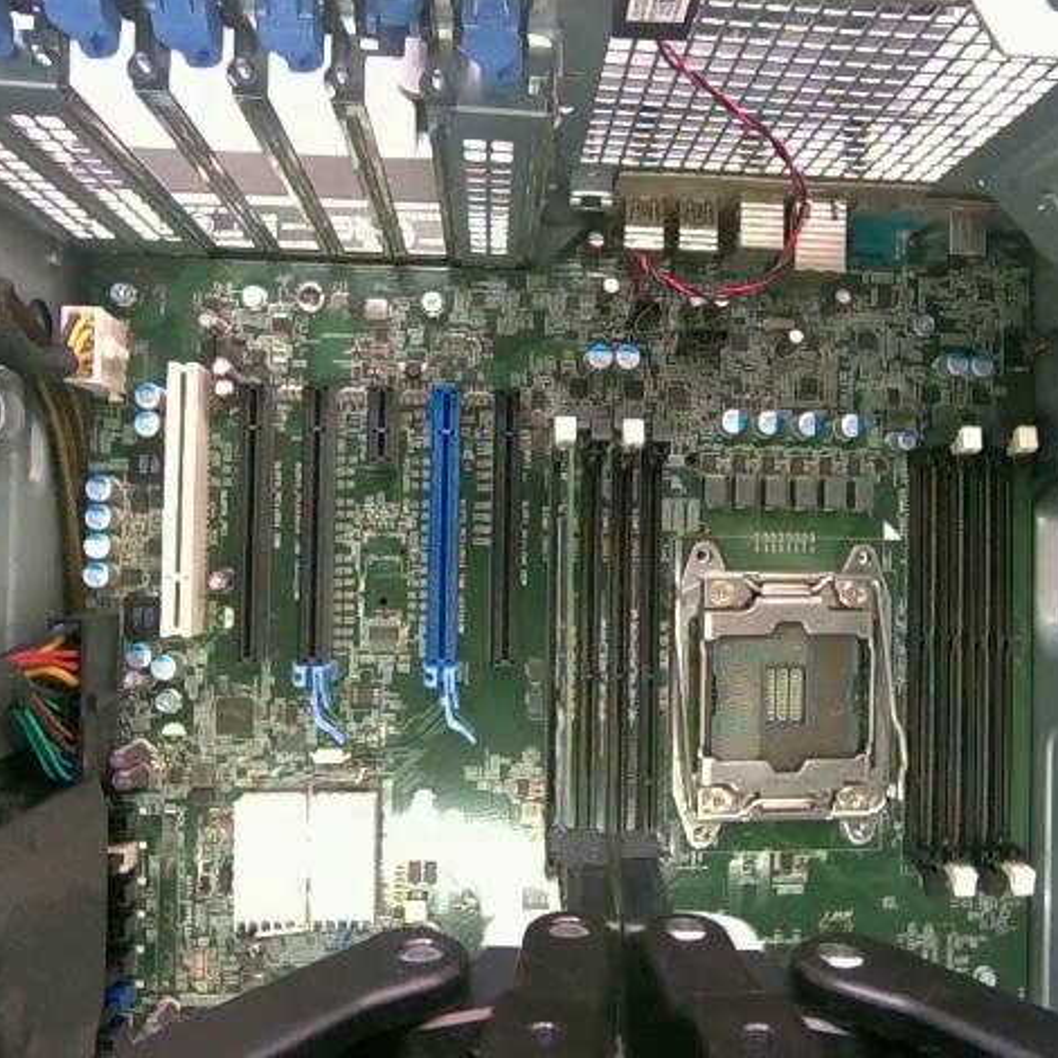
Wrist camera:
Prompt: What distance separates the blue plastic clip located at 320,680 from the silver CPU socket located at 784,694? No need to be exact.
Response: approx. 154 mm

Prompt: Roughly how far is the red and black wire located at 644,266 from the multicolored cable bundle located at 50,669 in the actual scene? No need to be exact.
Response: approx. 220 mm

